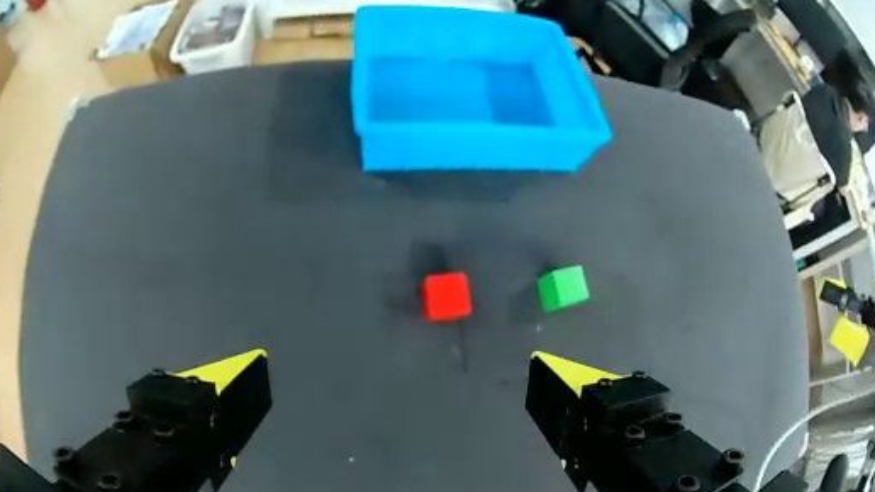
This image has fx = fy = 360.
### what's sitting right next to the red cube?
The green cube is next to it, on the right.

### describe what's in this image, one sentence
Two black gripper arms with yellow tips reach over a dark grey table holding a red cube, a green cube and an open blue bin, with boxes and clutter around the table.

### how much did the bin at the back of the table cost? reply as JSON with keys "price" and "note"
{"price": null, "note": "can't tell the price from the photo"}

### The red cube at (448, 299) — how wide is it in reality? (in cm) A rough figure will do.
about 4 cm

